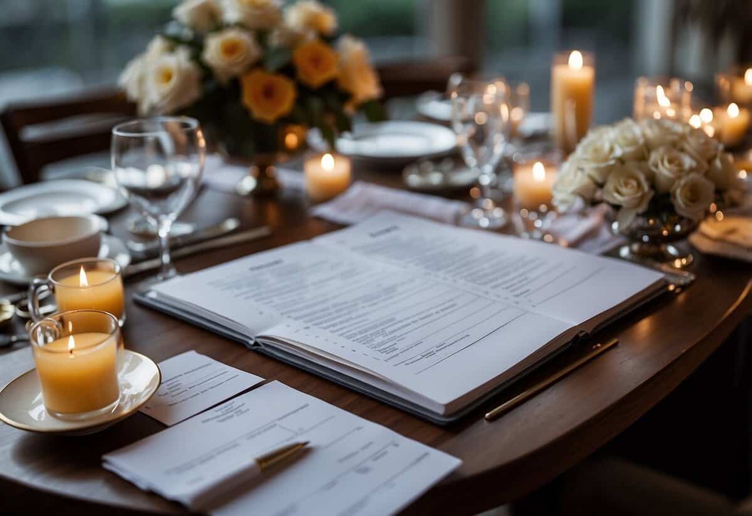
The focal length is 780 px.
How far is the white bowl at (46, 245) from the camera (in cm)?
103.9
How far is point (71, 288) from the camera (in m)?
0.875
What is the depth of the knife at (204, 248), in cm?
116.6
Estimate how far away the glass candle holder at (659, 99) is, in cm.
140.6
